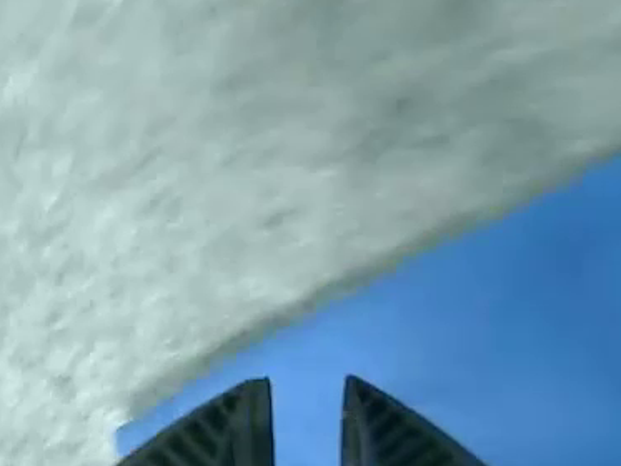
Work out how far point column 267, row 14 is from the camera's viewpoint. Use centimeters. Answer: 17.9cm
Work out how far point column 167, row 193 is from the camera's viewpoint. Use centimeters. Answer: 18.8cm
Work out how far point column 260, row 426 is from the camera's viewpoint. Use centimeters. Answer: 12.1cm
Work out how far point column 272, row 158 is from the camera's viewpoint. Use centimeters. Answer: 18.4cm
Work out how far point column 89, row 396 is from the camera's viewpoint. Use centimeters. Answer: 19.9cm
